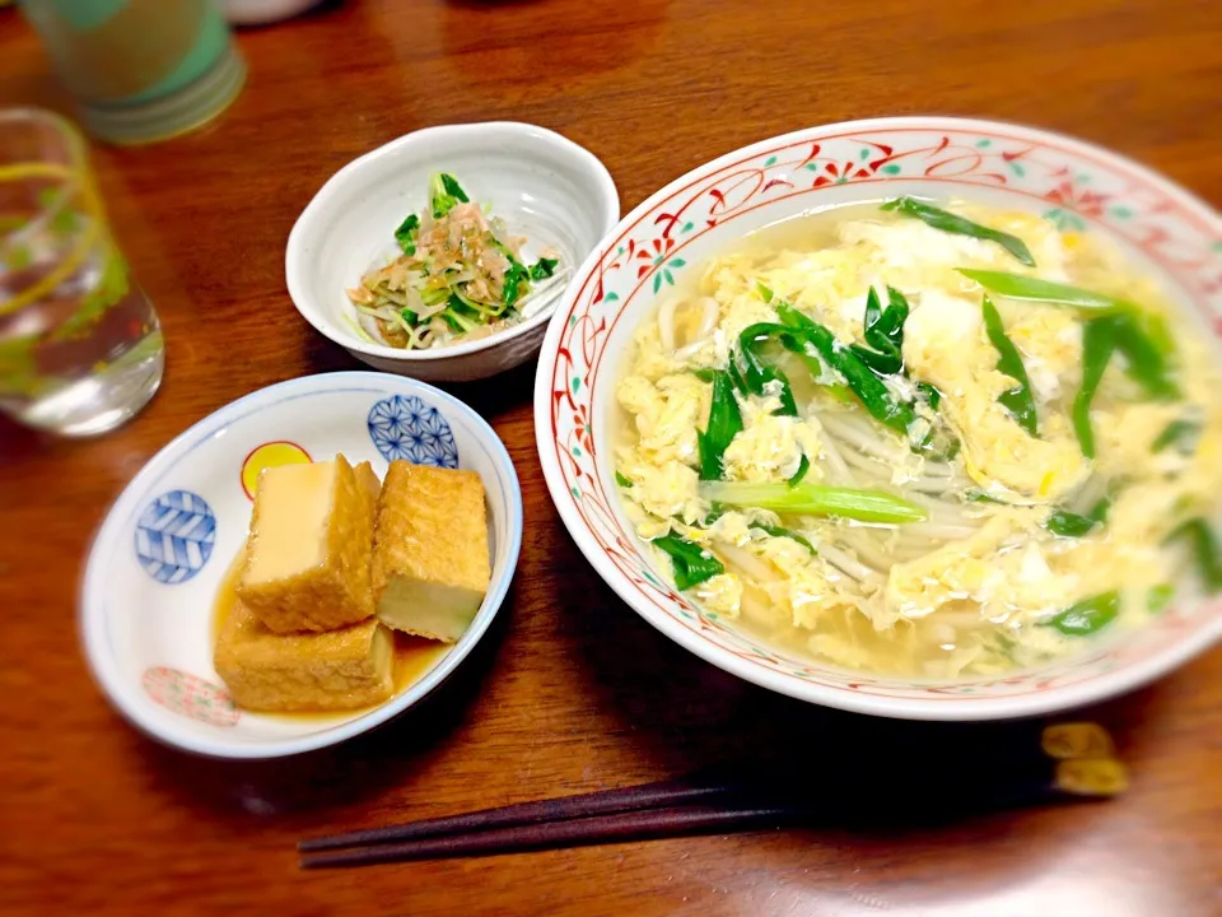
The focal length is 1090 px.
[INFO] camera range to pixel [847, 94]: 45cm
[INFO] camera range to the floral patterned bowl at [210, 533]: 36cm
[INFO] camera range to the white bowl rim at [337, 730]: 28cm
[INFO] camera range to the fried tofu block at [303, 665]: 30cm
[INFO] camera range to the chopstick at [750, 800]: 29cm
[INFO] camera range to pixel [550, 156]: 42cm
